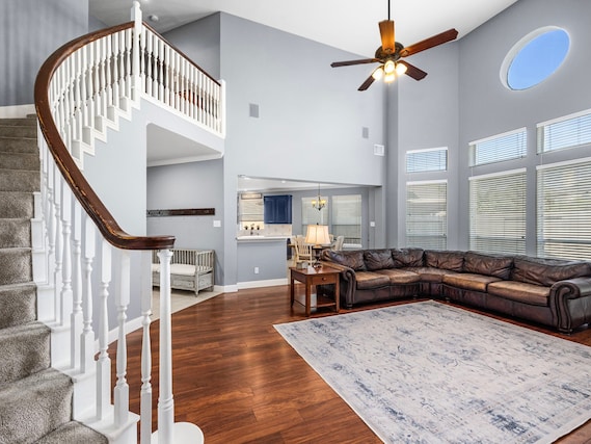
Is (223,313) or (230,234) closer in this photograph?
(223,313)

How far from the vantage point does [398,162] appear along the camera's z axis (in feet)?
21.1

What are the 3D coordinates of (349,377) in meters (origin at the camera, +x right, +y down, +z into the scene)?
(0.45, 1.29, 2.42)

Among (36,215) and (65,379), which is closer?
(65,379)

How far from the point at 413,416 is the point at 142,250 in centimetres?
200

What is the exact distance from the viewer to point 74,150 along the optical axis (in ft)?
8.34

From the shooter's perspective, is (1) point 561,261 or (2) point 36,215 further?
(1) point 561,261

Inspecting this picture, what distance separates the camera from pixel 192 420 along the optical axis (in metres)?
1.85

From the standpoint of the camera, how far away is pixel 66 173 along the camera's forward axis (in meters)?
1.32

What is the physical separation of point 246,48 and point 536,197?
5675mm

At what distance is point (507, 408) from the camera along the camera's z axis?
2050mm

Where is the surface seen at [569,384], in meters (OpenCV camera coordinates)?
(2.18, 1.29, 2.36)

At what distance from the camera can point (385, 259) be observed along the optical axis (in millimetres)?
5370

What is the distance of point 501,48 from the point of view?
17.8ft

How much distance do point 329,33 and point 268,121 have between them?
2259mm

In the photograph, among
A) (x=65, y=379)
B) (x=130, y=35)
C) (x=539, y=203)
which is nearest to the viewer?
(x=65, y=379)

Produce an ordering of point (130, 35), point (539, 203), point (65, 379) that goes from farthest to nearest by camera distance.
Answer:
point (539, 203) → point (130, 35) → point (65, 379)

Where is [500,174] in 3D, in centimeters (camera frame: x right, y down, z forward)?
(375, -88, 541)

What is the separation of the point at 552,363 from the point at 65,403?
3670 mm

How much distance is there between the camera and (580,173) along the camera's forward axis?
4.36m

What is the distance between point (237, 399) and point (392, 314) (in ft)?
8.82

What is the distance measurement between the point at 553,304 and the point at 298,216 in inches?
284

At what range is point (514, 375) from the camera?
2479mm
